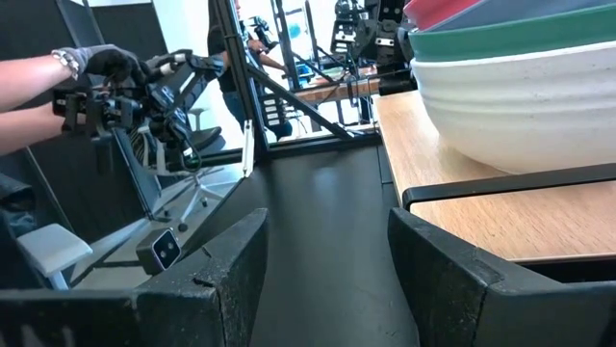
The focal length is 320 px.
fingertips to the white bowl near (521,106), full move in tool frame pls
right: 97 mm, up: 33 mm and forward: 62 mm
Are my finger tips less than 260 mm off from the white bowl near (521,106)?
yes
